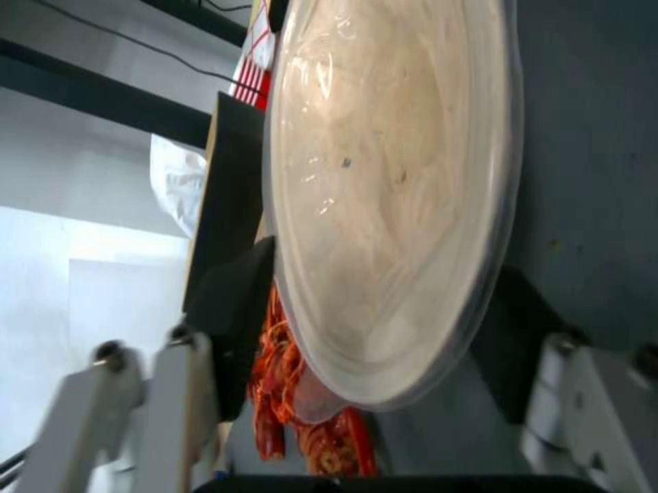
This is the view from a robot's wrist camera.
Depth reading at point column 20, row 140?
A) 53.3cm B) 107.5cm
A

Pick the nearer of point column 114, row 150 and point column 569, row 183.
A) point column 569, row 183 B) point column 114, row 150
A

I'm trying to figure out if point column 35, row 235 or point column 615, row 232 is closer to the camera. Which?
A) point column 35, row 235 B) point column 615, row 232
B

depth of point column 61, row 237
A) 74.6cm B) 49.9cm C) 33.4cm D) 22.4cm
B

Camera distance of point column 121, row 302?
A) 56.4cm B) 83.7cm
A

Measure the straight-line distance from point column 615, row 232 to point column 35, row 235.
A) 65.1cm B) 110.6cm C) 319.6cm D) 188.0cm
A

